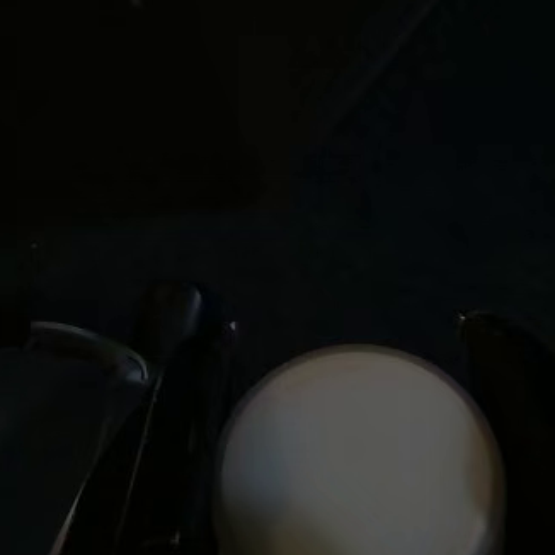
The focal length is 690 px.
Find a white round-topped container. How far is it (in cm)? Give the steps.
Position in the image: (360, 499)
Edges: (217, 490), (503, 490)
Span in the image = 503 - 217 = 286 px
Physical span ≈ 3.2 cm
Distance from the camera = focal length · physical span / span in the image = 690 · 3.2 / 286 = 7.7 cm
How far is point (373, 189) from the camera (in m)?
0.628
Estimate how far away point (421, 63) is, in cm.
64.3
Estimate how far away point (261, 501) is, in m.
0.076
